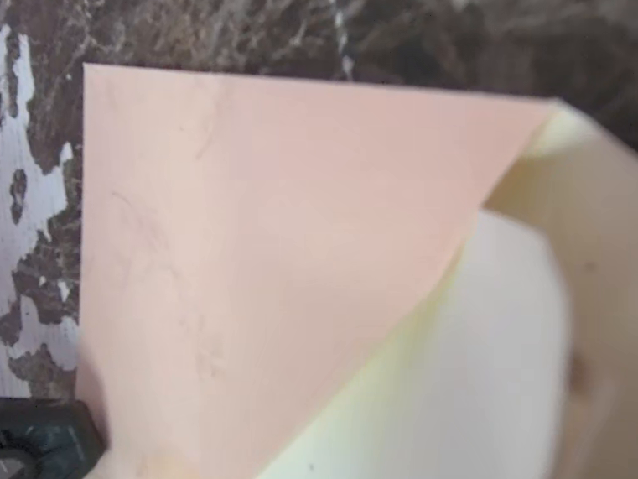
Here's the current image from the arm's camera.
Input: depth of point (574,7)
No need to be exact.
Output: It's 7cm away.
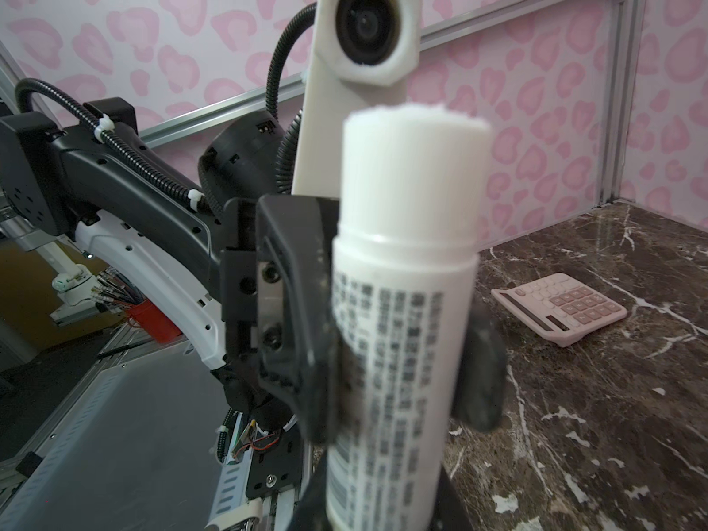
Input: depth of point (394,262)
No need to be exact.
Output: It's 4cm away.
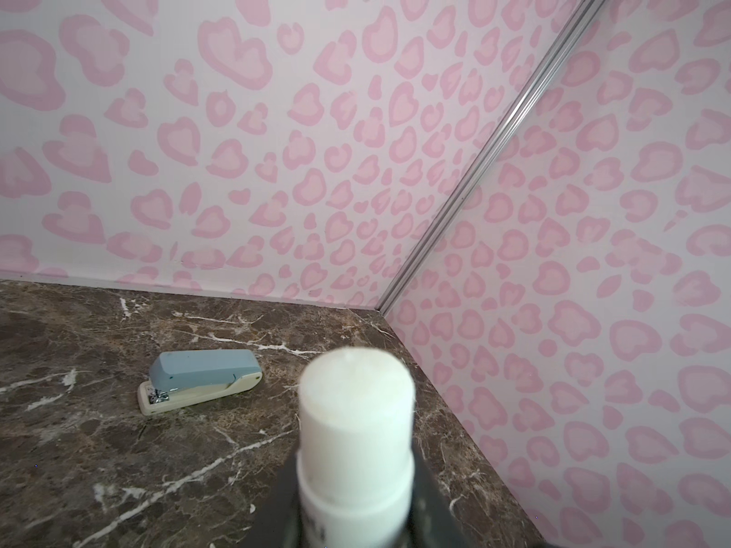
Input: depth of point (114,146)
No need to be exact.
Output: It's 40cm away.
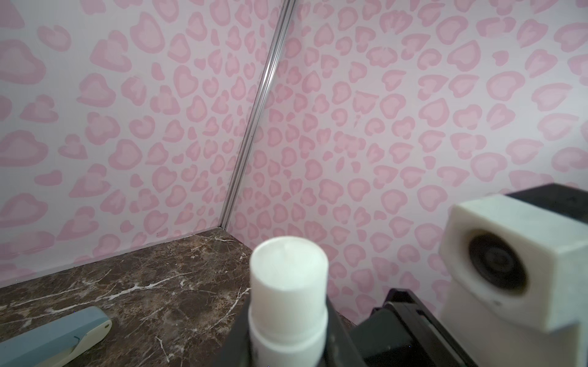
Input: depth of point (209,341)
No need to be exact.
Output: It's 8cm away.
